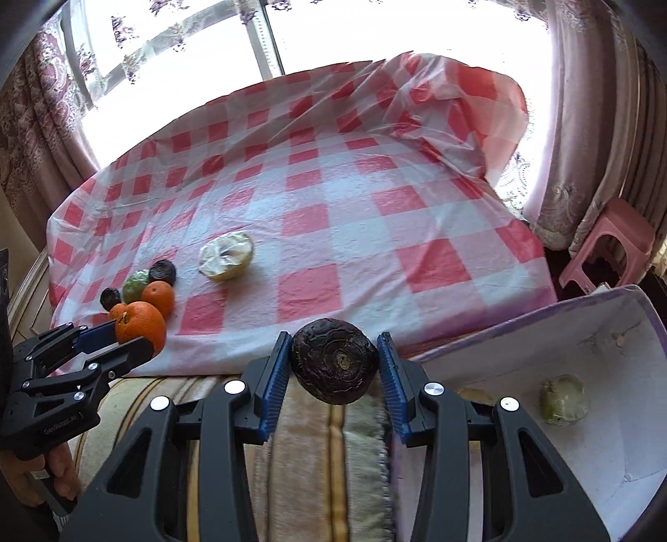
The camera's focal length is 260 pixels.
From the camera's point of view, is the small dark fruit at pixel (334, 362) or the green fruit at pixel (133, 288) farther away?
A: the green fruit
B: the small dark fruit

A

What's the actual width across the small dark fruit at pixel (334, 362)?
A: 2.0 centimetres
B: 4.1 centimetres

B

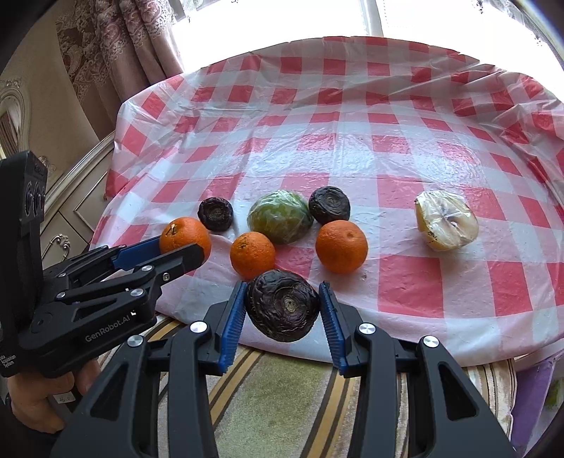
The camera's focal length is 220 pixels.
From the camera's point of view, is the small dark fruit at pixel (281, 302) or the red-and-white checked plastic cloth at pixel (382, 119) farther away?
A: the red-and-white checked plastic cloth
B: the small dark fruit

A

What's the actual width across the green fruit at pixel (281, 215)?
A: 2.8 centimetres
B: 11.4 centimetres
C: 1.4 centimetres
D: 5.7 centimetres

D

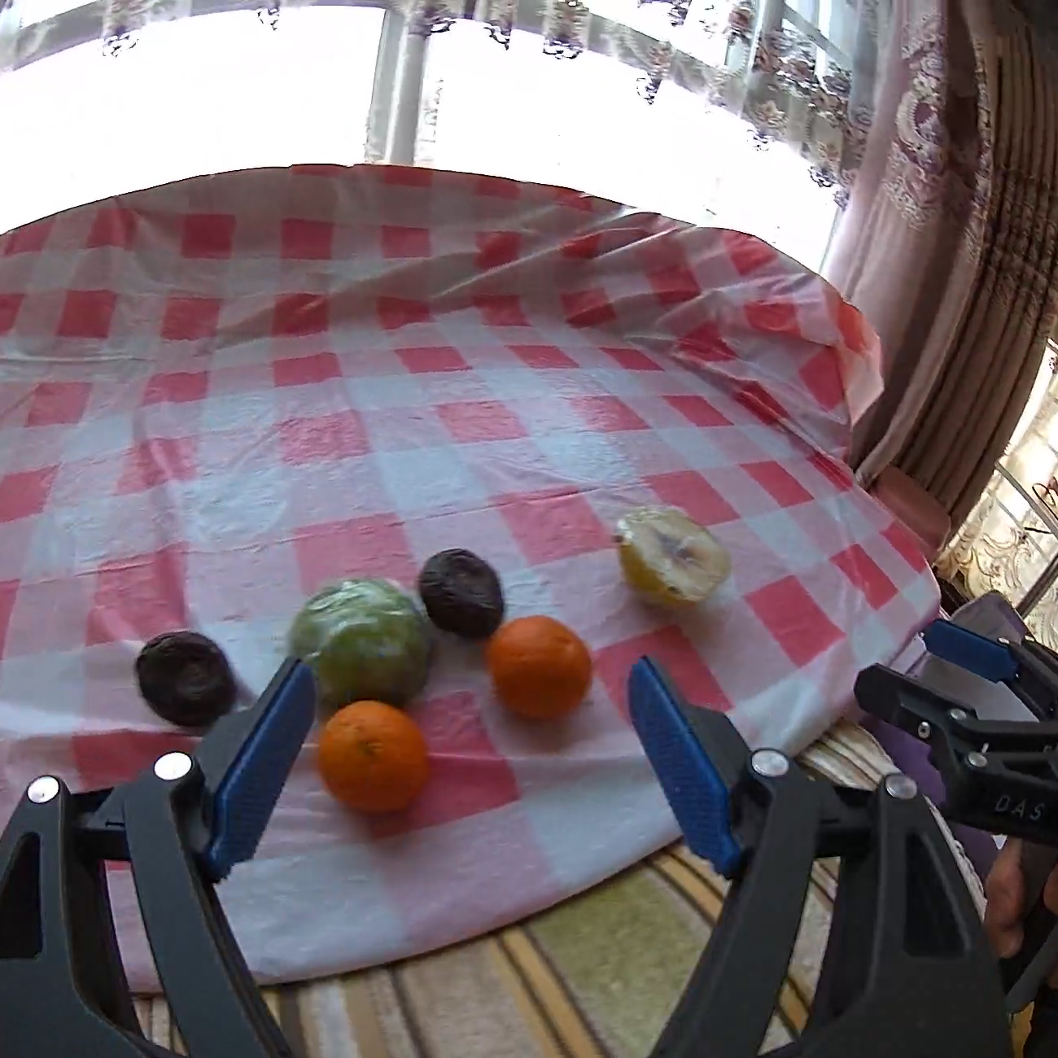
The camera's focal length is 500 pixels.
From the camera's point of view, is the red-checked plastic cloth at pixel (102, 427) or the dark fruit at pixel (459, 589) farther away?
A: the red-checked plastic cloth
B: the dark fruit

A

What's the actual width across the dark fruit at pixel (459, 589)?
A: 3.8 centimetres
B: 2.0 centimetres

A

